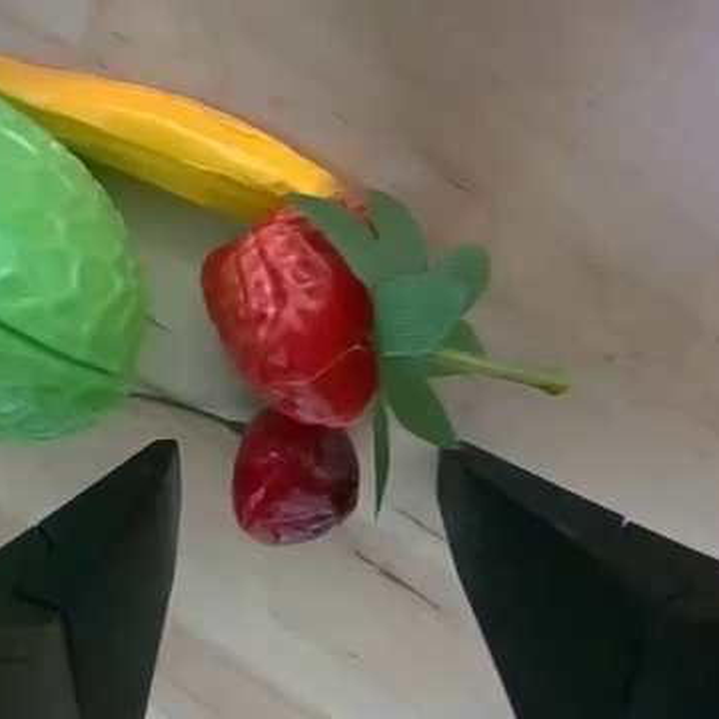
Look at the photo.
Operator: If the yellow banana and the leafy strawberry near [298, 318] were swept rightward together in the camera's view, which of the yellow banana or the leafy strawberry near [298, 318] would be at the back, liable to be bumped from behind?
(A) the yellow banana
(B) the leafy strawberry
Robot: (A)
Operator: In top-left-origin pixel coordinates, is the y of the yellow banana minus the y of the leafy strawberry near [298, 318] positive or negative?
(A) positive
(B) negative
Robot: (B)
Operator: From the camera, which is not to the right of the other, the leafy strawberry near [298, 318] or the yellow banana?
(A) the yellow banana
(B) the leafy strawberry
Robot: (A)
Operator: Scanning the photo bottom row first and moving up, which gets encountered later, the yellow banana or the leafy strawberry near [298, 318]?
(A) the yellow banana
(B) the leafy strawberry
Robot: (A)
